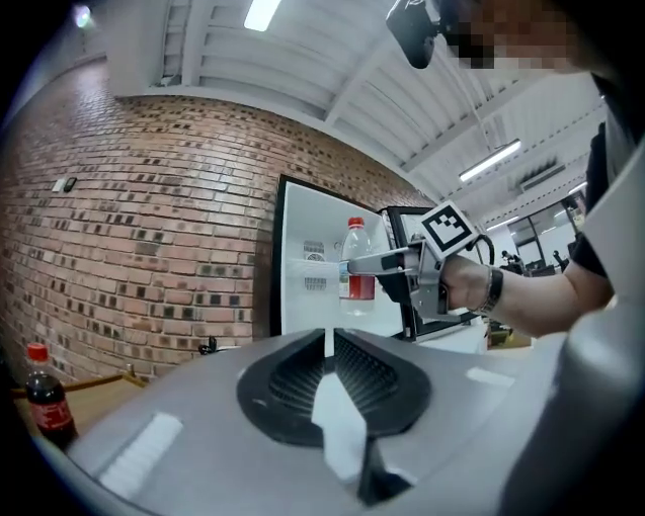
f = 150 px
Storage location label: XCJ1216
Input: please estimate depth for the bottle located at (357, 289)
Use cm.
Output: ~23.7cm
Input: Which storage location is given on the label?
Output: The storage location given is XCJ1216.
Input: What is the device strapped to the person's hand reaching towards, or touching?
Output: A clear bottle with a red cap
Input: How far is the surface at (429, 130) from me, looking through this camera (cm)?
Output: ~142.8cm
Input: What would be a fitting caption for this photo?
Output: A person wearing a gripper device reaches for a bottle beside a brick wall.
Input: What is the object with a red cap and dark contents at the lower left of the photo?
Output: A bottle of dark soda
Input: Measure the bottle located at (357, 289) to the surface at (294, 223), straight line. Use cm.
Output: ~36.4cm
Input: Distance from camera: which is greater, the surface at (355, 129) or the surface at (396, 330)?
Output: The surface at (355, 129)
